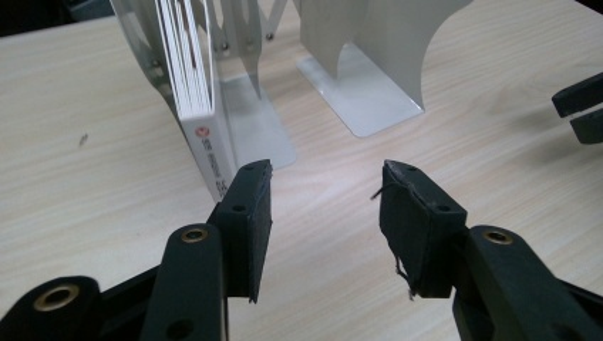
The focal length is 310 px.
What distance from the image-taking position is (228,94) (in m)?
0.331

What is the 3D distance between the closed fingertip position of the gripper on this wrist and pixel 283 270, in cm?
13.5

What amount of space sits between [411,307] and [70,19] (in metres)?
1.748

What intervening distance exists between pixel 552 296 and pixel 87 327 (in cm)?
8.1

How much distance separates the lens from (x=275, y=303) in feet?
0.700

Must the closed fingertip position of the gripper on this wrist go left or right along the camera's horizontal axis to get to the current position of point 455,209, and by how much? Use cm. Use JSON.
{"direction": "right", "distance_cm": 2.7}

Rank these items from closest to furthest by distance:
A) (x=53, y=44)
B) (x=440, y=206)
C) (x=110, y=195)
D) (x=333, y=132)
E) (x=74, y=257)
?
(x=440, y=206), (x=74, y=257), (x=110, y=195), (x=333, y=132), (x=53, y=44)

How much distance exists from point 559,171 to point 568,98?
0.066m

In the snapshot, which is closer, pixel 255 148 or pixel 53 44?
pixel 255 148

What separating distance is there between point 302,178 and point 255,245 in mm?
195

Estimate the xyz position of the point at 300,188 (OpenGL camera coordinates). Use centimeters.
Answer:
(0.1, -1.6, -26.7)

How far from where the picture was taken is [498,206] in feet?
0.853

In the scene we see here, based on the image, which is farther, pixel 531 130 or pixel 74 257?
pixel 531 130

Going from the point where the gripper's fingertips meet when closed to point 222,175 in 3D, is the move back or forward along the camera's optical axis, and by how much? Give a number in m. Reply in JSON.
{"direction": "forward", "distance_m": 0.069}

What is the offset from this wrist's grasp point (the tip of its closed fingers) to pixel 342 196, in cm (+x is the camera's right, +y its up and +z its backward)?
(2.5, -1.6, -15.1)

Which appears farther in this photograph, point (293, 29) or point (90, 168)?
point (293, 29)

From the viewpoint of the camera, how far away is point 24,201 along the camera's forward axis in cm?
25.6

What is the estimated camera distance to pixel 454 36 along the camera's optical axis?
40.5 cm

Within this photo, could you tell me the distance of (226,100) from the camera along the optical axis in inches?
12.82

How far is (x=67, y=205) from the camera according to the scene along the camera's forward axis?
254 millimetres

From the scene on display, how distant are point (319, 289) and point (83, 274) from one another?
6.74 inches

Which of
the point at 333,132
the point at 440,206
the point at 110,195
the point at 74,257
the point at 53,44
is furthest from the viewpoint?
the point at 53,44

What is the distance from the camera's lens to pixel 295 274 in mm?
225

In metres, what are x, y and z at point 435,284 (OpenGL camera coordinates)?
(0.035, -0.030, -0.079)

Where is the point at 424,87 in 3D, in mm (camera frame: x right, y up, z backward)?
(140, 93, -345)

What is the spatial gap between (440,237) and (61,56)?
46.1 centimetres

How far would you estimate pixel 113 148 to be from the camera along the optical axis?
0.947 ft
